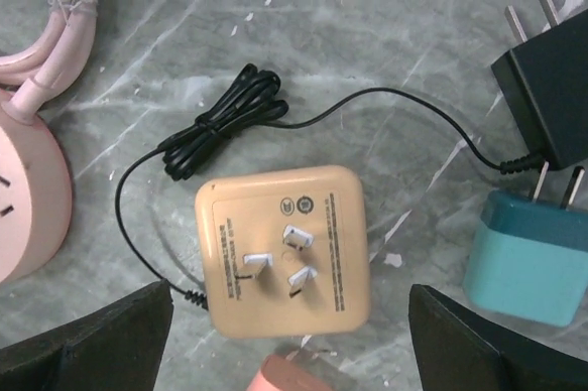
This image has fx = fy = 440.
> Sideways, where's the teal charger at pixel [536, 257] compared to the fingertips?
0.09 metres right.
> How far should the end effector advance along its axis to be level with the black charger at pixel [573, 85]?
Approximately 0.06 metres.
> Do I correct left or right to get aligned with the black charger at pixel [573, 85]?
Right.
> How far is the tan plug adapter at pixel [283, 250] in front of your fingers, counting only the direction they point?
Approximately 0.01 metres.
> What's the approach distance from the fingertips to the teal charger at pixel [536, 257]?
Approximately 0.02 metres.
